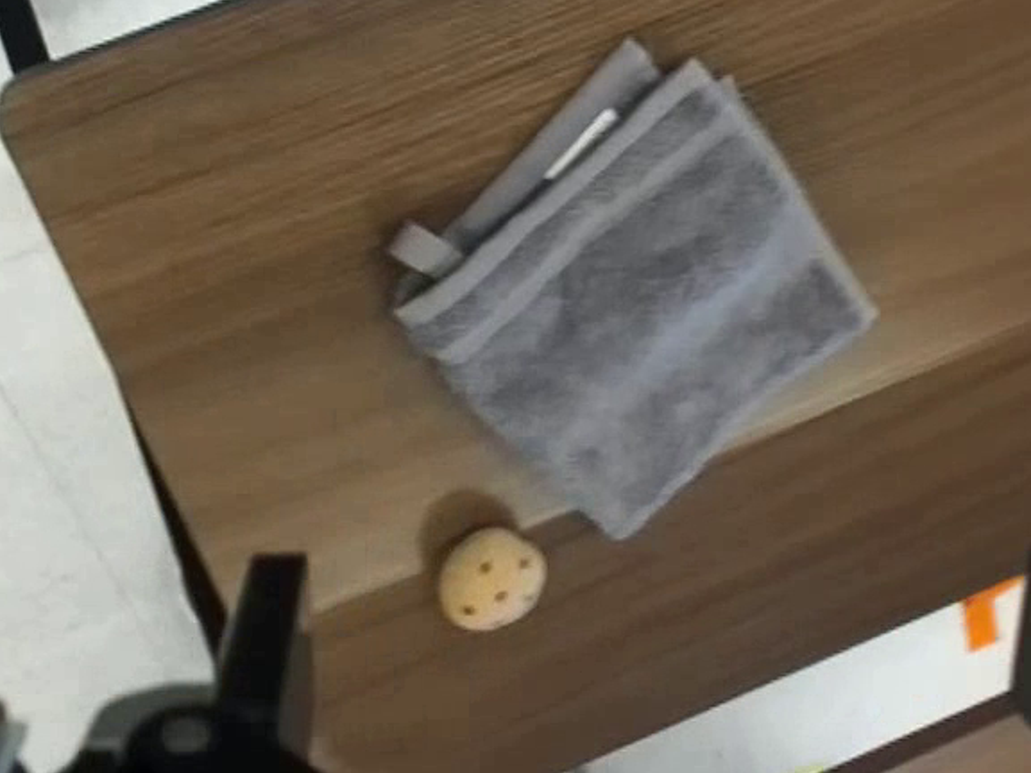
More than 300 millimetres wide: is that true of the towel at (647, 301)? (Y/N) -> N
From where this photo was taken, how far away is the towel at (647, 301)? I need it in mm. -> approximately 605 millimetres
